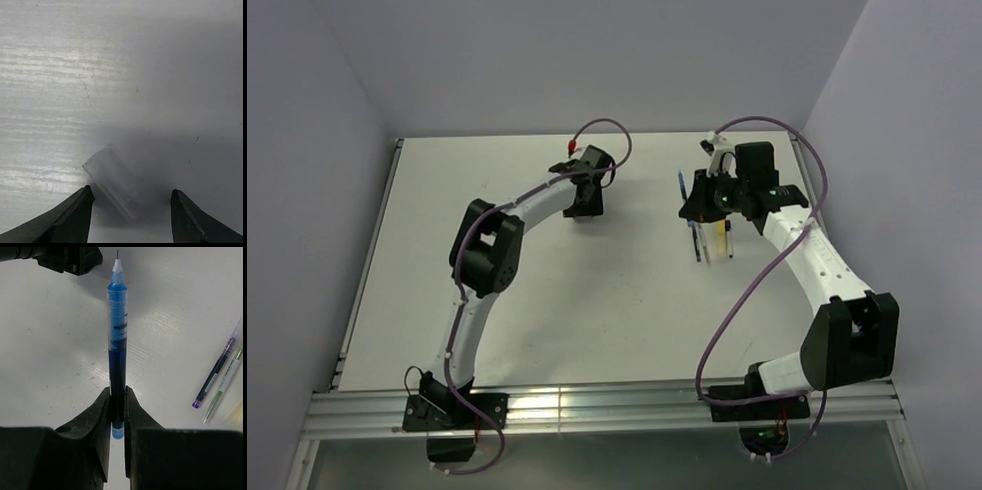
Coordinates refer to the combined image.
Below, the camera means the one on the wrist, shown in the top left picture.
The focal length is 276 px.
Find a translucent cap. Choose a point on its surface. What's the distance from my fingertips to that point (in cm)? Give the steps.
Where the fingertips would meet: at (131, 194), depth ≈ 14.9 cm
Translucent cap: at (111, 178), depth ≈ 15.0 cm
Ahead = object depth − fingertip depth = 15.0 − 14.9 = 0.1 cm
Right of the fingertips ≈ -1.0 cm
Down from the fingertips ≈ -0.9 cm
Distance = √(ahead² + right² + down²) = √(0.1² + (-1.0)² + (-0.9)²) = 1.3 cm
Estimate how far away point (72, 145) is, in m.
0.145
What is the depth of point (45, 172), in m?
0.150
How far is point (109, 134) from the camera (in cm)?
14.3
